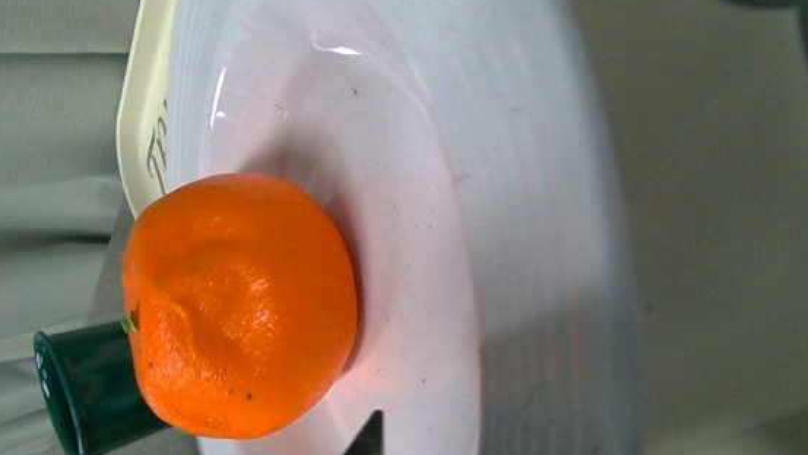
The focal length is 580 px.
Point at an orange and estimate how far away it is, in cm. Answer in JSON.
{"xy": [240, 286], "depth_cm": 13.8}
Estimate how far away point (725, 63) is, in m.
0.087
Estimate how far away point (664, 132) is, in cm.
9.6
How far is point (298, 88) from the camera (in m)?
0.160
